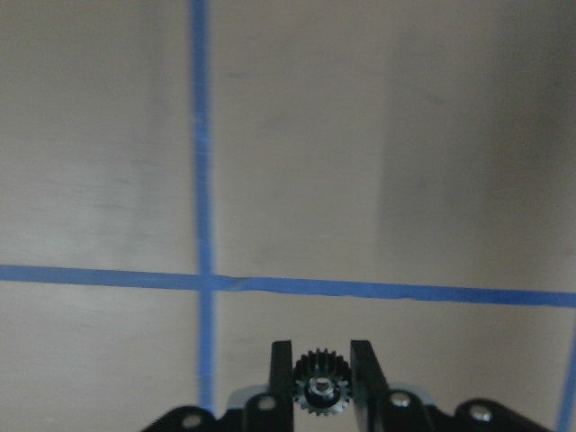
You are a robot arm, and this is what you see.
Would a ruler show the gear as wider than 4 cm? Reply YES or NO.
NO.
